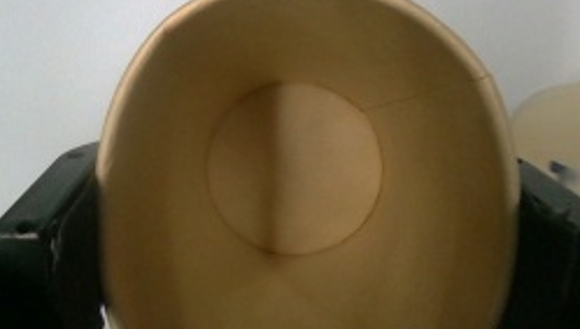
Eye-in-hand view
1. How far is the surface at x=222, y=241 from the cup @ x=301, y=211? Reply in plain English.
As the crow flies, the surface at x=222, y=241 to the cup @ x=301, y=211 is 2.7 centimetres.
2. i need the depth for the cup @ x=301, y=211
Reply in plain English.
The estimated depth of the cup @ x=301, y=211 from the camera is 15.0 centimetres.
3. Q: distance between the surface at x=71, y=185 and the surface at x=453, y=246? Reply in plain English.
Measured point to point, the surface at x=71, y=185 and the surface at x=453, y=246 are 6.4 centimetres apart.
